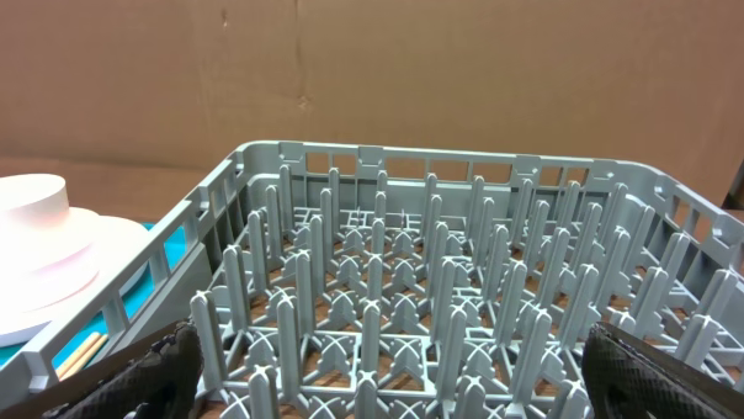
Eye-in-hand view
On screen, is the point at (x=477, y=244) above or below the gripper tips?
In the frame, the point at (x=477, y=244) is above the gripper tips.

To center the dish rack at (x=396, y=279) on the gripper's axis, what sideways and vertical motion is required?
The gripper should go 0.1 inches right and 6.2 inches down.

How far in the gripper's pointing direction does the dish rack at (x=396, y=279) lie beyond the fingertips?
That'd be 9.4 inches.

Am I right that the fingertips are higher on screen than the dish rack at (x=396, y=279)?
No.

